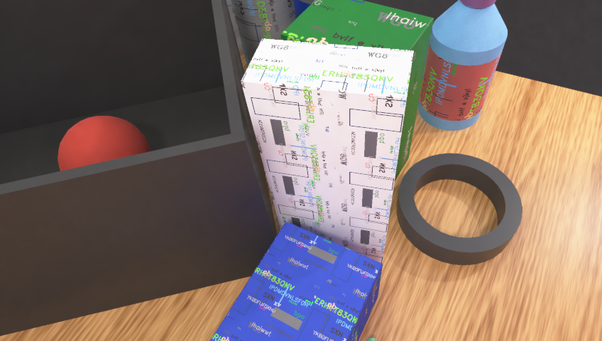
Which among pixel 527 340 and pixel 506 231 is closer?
pixel 527 340

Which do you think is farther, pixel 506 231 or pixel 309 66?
pixel 506 231

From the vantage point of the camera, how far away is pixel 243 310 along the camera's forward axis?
0.28 meters

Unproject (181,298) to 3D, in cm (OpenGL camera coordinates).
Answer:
(-10.3, -10.9, -35.6)

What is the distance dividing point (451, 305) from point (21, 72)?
48.2 centimetres

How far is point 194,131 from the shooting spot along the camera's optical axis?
0.47m

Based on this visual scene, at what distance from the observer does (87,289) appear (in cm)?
32.1

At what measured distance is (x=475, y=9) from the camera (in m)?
0.35

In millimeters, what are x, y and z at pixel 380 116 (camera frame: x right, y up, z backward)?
(42, 29, -219)

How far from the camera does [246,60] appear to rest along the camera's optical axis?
0.51 m

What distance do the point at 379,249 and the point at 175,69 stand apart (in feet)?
1.02

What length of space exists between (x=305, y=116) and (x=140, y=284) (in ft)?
0.67

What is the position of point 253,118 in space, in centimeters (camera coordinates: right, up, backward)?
(-2.8, 3.1, -24.7)

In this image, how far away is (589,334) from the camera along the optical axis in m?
0.31

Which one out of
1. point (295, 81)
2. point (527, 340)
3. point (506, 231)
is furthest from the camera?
point (506, 231)

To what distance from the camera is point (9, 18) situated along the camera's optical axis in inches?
15.68

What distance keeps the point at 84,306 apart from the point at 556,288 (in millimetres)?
382

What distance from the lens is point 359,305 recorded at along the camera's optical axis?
273 mm

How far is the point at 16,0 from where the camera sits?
1.269 ft

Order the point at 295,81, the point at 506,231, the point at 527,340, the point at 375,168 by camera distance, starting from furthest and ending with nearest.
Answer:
1. the point at 506,231
2. the point at 527,340
3. the point at 375,168
4. the point at 295,81

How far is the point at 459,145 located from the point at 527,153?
0.210ft
